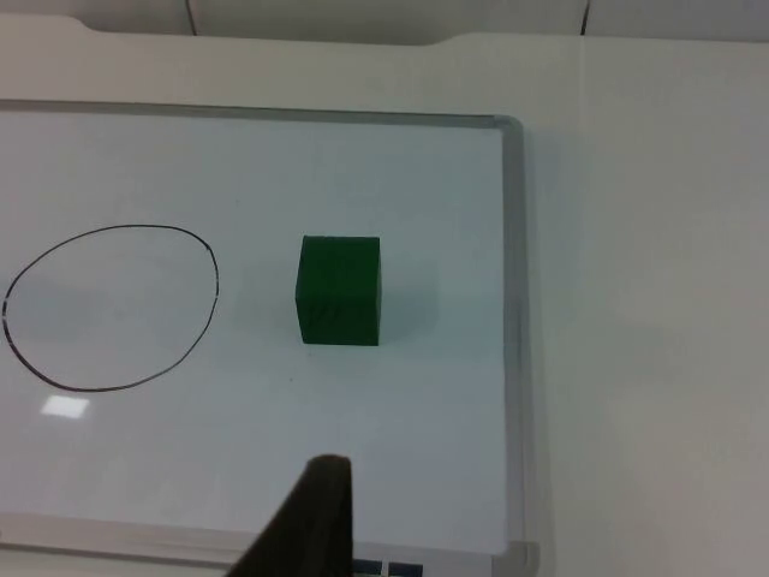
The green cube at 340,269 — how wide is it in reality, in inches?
2.0 in
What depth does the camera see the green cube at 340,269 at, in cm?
44.0 cm
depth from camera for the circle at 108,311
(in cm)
49.5 cm
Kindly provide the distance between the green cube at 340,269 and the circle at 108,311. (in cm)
17.0 cm
